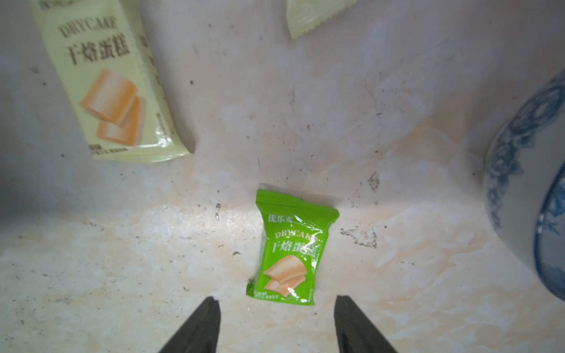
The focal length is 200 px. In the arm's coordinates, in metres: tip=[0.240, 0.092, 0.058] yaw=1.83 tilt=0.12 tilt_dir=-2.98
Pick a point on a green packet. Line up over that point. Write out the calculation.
Green packet: at (297, 221)
Going straight down, the gripper lands at: (286, 250)
Gap right in the image ≈ 0.006 m
Gap up in the image ≈ 0.019 m
Image right, in the arm's axes = (cos(yaw), sin(yaw)) = (cos(1.83), sin(1.83)) = (-0.256, 0.967)
Image up, in the arm's axes = (-sin(yaw), cos(yaw)) = (-0.967, -0.256)
Move = gap right · image right + gap up · image up = 0.006 · (-0.256, 0.967) + 0.019 · (-0.967, -0.256) = (-0.020, 0.001) m
Target = tip + move = (0.240, 0.092) + (-0.020, 0.001) = (0.220, 0.093) m
Length of the move = √((-0.020)² + 0.001²) = 0.02002 m
Lined up to begin with (within 0.02 m)? 0.02002 ≥ 0.02, so no
